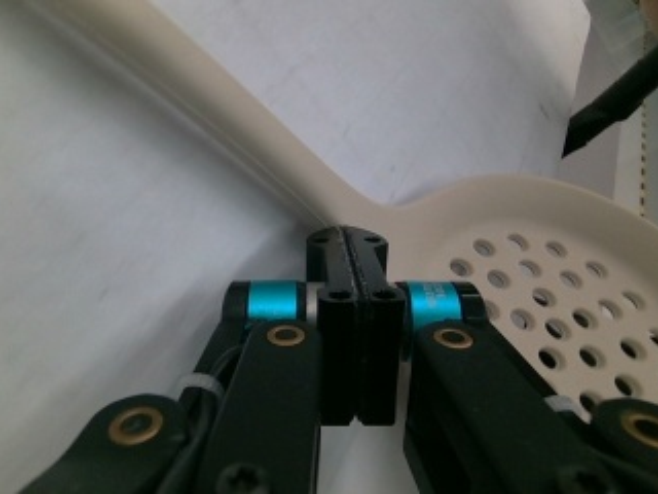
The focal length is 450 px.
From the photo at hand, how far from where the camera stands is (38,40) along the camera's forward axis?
0.082 meters

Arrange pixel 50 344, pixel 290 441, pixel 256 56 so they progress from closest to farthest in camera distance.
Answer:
pixel 290 441
pixel 50 344
pixel 256 56

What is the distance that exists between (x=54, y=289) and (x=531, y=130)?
23.4cm

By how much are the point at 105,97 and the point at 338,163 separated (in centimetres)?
6.4

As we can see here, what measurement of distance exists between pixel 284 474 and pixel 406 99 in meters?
0.146

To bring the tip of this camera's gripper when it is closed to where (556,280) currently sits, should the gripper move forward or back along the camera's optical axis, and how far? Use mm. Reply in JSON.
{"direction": "forward", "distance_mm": 41}

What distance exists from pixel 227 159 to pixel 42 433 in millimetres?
65

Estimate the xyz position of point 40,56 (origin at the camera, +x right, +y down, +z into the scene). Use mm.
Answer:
(-56, -37, 81)

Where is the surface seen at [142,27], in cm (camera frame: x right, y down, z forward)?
(-3.7, -4.3, 8.4)

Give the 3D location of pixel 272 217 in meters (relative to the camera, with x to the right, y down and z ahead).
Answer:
(-0.013, -0.007, 0.099)

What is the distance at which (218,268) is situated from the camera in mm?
93

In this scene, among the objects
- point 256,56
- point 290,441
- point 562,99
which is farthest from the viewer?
point 562,99

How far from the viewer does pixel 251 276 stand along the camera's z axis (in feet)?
0.322

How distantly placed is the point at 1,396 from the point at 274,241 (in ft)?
0.183

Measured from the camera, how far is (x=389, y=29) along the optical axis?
172 mm

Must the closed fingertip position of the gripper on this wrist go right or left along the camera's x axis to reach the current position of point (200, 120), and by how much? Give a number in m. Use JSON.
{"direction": "left", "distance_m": 0.032}

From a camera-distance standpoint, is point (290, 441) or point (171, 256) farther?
point (171, 256)

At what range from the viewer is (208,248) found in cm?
9.3

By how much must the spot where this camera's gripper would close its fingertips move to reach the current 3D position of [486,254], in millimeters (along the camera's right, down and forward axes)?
(49, -4, 40)

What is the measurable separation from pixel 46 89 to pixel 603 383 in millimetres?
160

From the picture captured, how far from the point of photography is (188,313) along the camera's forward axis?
0.281ft

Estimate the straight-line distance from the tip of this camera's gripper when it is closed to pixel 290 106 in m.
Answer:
0.048

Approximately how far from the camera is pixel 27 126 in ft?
0.250

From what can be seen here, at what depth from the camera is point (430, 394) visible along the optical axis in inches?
2.48

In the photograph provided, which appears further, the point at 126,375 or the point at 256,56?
the point at 256,56

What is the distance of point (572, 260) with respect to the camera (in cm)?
16.3
